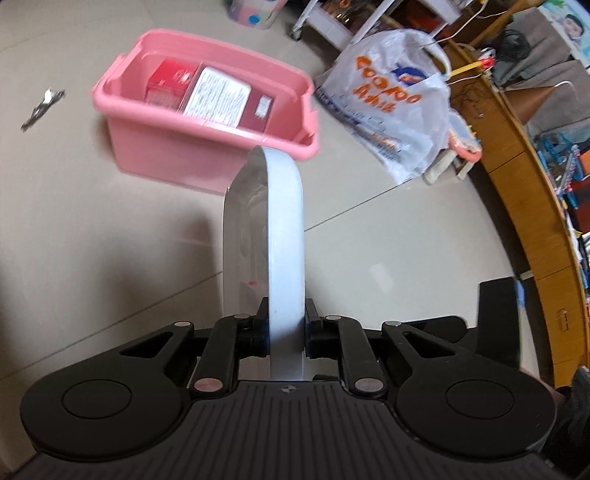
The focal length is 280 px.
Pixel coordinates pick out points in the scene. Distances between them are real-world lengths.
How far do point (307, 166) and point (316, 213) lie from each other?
0.102 meters

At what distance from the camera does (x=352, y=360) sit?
0.072 meters

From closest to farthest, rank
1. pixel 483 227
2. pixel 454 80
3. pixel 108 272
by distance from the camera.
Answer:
1. pixel 108 272
2. pixel 454 80
3. pixel 483 227

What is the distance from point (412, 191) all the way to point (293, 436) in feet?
2.385

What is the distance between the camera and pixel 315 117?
382mm

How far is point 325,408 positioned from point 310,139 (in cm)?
31.4

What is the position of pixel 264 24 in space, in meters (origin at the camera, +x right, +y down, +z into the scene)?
(-0.074, -0.677, 0.667)

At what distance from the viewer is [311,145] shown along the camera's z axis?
307 mm

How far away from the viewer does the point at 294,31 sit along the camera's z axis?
701 millimetres

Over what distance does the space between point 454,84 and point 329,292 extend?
3.100 feet

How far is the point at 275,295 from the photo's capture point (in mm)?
112

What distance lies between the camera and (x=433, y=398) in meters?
0.051

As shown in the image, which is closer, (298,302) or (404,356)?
(404,356)

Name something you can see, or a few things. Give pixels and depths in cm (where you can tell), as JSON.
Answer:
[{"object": "pink storage tub", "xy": [177, 155], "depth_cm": 31.0}, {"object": "white wheeled rack", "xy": [332, 26], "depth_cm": 62.6}, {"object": "white plastic bag", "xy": [398, 110], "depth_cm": 54.2}, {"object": "larger dark red box", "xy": [236, 99], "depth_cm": 28.5}, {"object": "curved wooden counter", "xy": [531, 206]}, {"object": "floor", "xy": [110, 229], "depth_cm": 31.3}]

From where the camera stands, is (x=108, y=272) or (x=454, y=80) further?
(x=454, y=80)

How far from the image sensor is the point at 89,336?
0.256m

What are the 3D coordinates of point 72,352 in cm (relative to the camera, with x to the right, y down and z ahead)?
(-26.1, 13.6, 23.5)

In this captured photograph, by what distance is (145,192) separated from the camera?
354 mm
